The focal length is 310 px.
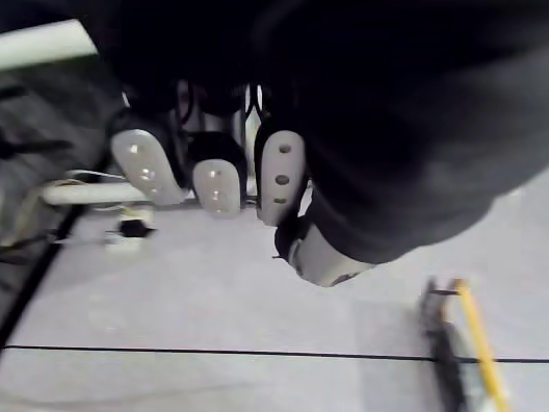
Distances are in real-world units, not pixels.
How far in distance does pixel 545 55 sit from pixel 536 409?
0.649 metres

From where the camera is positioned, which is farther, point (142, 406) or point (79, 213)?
point (79, 213)

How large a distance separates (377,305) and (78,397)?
0.585 meters

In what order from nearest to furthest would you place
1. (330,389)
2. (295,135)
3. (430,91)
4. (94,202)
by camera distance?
(430,91), (295,135), (330,389), (94,202)

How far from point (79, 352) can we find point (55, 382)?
61mm

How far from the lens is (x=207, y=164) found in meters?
0.093

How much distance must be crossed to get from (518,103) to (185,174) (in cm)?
8.6

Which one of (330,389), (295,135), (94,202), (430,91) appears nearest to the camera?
(430,91)

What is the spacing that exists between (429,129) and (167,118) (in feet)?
0.225

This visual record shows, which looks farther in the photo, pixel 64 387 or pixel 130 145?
pixel 64 387

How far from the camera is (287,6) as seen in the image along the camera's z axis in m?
0.063

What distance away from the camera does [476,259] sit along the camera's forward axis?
2.183 feet

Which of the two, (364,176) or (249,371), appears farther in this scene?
(249,371)

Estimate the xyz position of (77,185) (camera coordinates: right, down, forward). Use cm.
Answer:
(-52.7, -5.4, 82.6)

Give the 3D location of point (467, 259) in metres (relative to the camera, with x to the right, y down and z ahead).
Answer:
(0.403, 0.113, 0.668)

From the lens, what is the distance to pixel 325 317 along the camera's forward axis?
0.608 m

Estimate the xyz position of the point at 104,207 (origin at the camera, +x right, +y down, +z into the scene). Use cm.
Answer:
(-47.7, 0.5, 86.4)

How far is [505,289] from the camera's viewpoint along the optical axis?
24.22 inches

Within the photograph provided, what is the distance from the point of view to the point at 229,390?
53.1 cm

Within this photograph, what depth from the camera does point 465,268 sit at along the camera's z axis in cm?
65.5

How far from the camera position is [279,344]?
22.76 inches

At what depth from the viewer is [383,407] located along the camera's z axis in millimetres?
495

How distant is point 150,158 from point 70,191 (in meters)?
0.881
